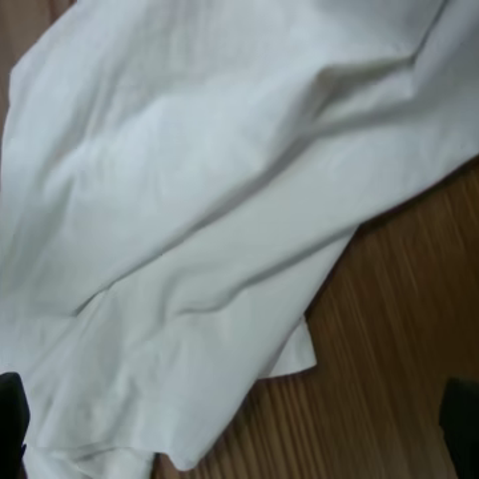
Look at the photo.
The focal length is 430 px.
> How far does the arm still need to advance before the fingertips are even with the cloth at pixel 225,125?
A) 191 millimetres B) 124 millimetres
A
> how much to move the arm left or right and up or down so it lines up with the cloth at pixel 225,125
A) left: 12 millimetres, up: 25 millimetres B) left: 12 millimetres, down: 25 millimetres
A
